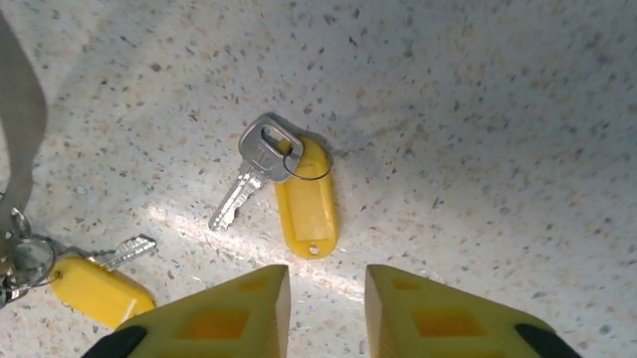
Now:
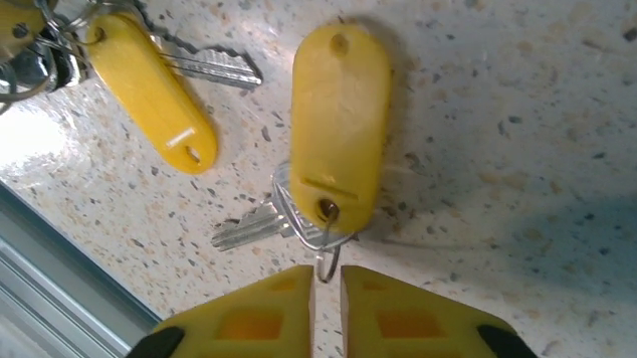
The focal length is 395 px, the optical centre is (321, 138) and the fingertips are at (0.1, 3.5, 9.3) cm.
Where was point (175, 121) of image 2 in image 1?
[122, 302]
